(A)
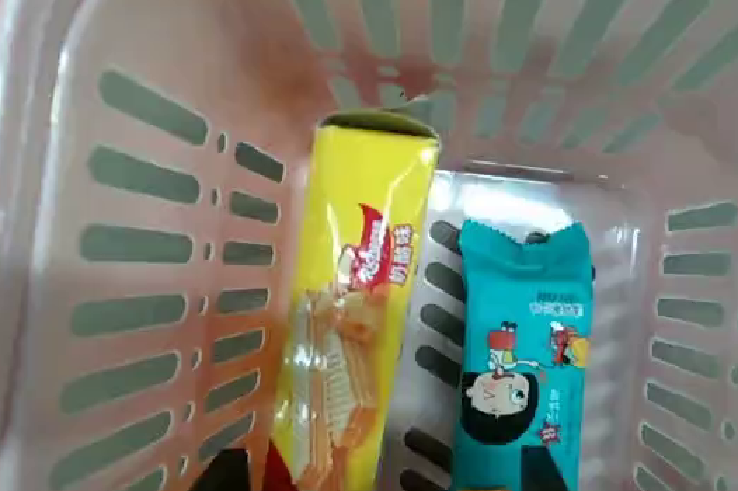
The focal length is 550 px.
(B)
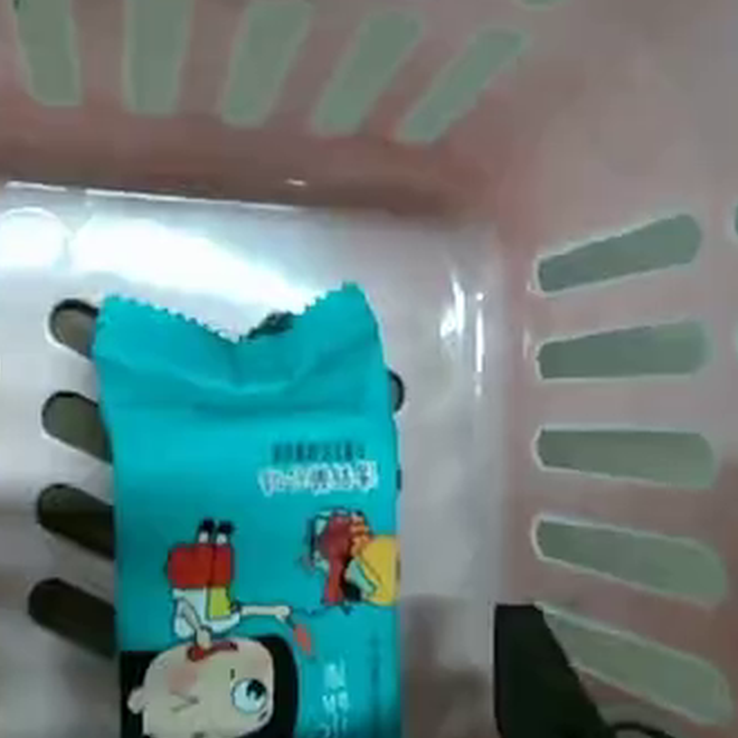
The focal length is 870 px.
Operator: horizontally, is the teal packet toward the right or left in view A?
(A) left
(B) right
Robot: (B) right
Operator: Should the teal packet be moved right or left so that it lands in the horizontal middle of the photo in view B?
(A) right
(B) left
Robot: (A) right
